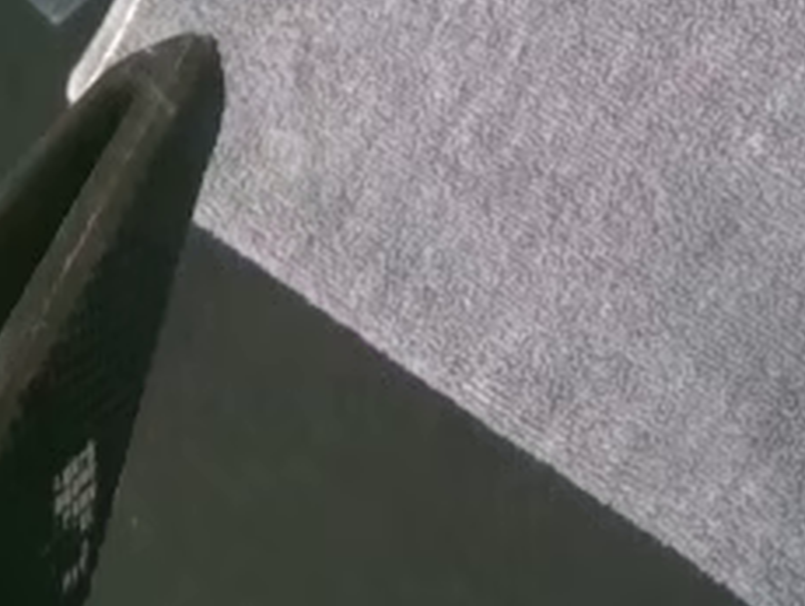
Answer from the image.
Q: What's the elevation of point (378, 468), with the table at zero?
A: 0.0 inches
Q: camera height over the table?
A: 9.0 inches
